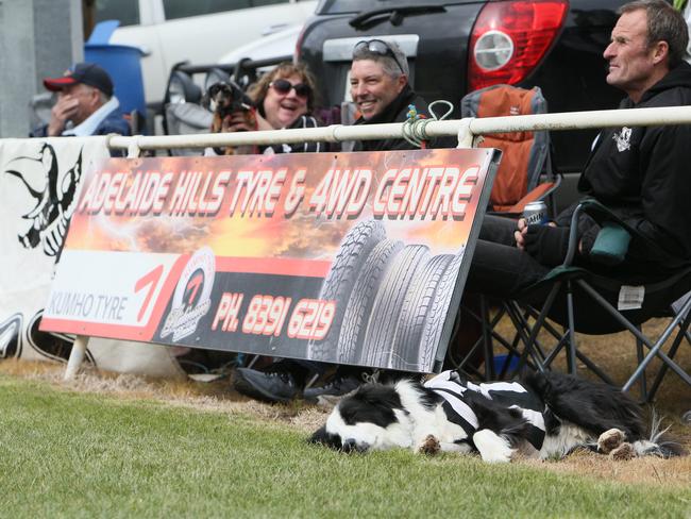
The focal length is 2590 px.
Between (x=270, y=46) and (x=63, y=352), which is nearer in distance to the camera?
(x=63, y=352)

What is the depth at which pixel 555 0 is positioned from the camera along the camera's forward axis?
1459 centimetres

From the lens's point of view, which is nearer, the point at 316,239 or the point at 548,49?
the point at 316,239

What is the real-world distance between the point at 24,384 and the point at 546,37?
360 cm

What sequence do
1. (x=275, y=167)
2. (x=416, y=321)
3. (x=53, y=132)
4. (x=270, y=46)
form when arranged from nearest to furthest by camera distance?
(x=416, y=321) → (x=275, y=167) → (x=53, y=132) → (x=270, y=46)

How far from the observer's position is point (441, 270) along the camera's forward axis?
407 inches

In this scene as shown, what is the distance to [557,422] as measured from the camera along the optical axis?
9.59 metres

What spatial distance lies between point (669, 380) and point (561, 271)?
2.67 m

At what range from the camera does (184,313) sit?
12.3 meters

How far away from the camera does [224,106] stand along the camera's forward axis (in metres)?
15.4

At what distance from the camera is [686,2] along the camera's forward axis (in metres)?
14.8

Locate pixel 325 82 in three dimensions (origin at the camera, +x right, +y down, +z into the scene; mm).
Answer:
(-128, -1152, 16875)

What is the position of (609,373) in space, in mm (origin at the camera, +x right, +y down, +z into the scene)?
(1389, 601, 13625)

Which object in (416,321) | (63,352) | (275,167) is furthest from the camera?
(63,352)

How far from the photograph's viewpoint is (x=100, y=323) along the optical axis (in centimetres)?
1320

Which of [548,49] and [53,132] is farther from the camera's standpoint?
[53,132]

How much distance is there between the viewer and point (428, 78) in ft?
50.4

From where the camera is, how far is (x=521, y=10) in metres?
14.6

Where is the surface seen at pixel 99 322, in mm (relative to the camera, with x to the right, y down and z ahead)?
(-1254, 322, 13211)

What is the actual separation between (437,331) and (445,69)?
5.26 meters

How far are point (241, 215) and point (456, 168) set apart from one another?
1.91 metres

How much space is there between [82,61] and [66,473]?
1327 centimetres

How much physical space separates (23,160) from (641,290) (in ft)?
18.2
